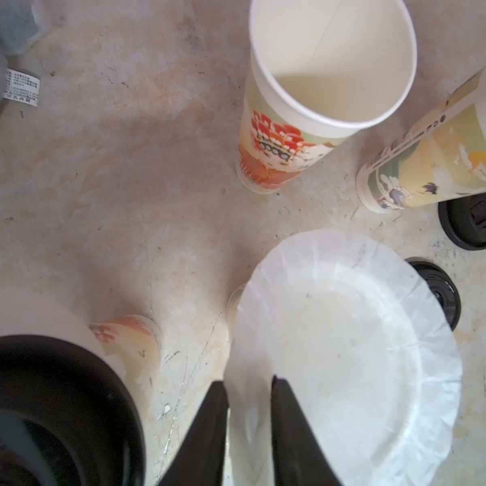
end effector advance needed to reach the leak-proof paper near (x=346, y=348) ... 2 centimetres
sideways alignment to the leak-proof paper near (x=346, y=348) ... 4 centimetres right
